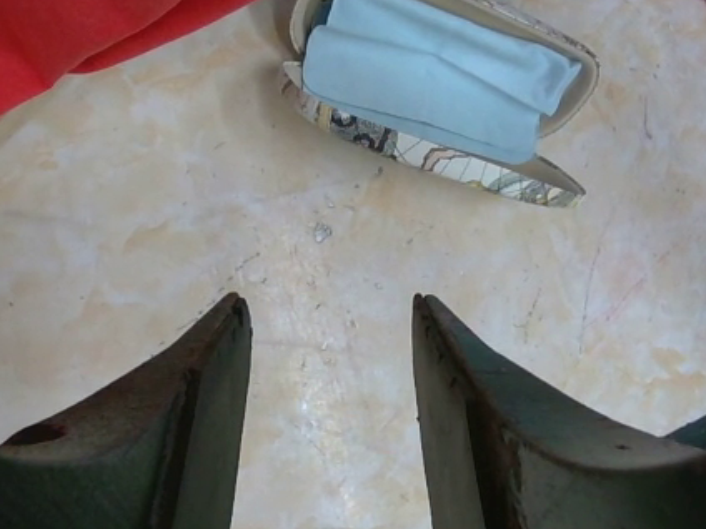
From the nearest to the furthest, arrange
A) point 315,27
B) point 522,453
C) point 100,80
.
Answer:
point 522,453
point 100,80
point 315,27

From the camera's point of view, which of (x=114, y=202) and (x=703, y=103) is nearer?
(x=114, y=202)

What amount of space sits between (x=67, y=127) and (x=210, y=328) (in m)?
0.17

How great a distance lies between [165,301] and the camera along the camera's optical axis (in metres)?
0.27

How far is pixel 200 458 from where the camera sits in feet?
0.32

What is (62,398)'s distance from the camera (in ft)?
0.83

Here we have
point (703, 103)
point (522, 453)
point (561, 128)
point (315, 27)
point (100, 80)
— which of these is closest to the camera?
point (522, 453)

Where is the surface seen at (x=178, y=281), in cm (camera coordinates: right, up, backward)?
(-7.4, -0.7, -27.4)

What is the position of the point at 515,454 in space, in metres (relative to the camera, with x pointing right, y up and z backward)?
(0.017, -0.020, -0.070)

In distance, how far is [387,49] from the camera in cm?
30.0

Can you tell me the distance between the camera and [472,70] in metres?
0.32

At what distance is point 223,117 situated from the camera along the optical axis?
285mm

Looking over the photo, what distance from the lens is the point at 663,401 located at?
1.319ft

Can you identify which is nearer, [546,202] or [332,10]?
[332,10]

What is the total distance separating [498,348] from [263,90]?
0.588ft

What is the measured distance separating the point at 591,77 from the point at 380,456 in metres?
0.21

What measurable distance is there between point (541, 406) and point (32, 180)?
8.93 inches

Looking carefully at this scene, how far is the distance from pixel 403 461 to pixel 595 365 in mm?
133

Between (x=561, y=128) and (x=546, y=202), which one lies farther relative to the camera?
(x=561, y=128)

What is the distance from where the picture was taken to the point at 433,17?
291mm

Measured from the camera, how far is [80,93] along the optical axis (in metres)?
0.26

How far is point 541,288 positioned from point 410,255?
0.09 metres

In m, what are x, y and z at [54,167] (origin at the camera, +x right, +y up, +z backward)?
(-0.119, 0.039, -0.253)
